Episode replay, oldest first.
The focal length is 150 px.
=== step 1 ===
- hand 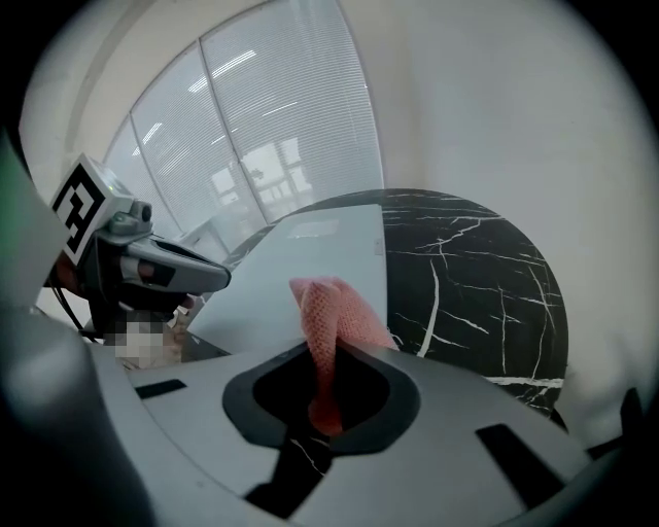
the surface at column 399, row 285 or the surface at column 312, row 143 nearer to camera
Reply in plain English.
Closer: the surface at column 399, row 285
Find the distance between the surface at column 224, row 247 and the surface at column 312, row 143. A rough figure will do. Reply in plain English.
It's about 1336 mm.
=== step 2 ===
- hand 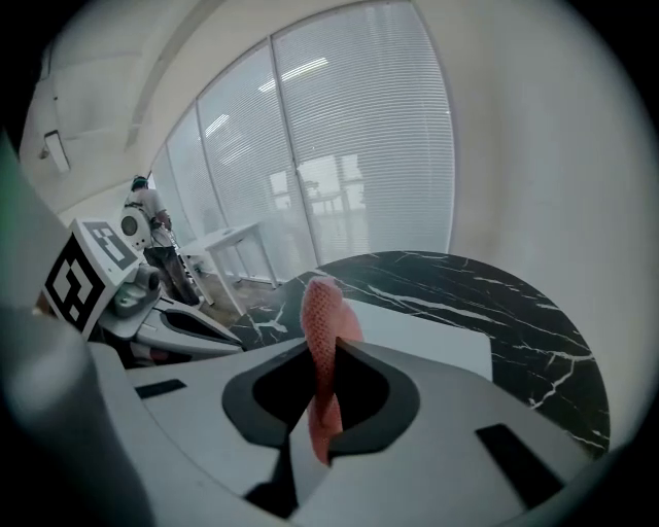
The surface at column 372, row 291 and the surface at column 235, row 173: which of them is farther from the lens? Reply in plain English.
The farther one is the surface at column 235, row 173.
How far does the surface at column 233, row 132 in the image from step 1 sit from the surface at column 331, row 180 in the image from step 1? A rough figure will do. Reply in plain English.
It comes to 892 mm.
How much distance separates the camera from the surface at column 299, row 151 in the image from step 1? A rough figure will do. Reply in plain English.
The depth is 1014 mm.
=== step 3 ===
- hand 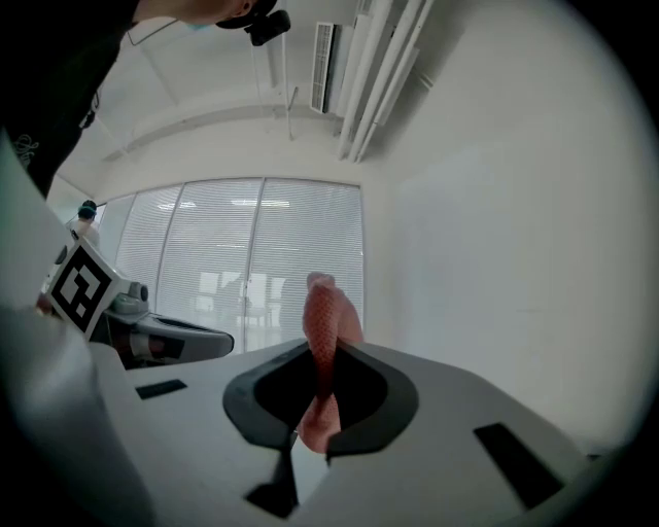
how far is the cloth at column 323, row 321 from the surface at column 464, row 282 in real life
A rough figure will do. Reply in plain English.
roughly 946 mm
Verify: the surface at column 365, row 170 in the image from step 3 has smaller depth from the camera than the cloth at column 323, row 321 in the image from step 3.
No.
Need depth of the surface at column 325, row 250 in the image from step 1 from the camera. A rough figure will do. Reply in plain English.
It's 220 mm away.
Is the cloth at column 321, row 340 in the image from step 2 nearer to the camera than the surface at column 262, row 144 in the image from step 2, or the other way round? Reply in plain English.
Looks like the cloth at column 321, row 340 in the image from step 2.
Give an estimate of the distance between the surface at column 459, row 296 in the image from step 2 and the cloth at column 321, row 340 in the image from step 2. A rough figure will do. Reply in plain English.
That's roughly 356 mm.
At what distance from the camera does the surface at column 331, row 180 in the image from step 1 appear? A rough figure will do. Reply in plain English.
That's 1147 mm.
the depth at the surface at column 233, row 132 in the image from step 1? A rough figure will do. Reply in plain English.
Roughly 886 mm.
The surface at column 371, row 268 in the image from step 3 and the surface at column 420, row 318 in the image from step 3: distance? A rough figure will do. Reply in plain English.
Around 633 mm.
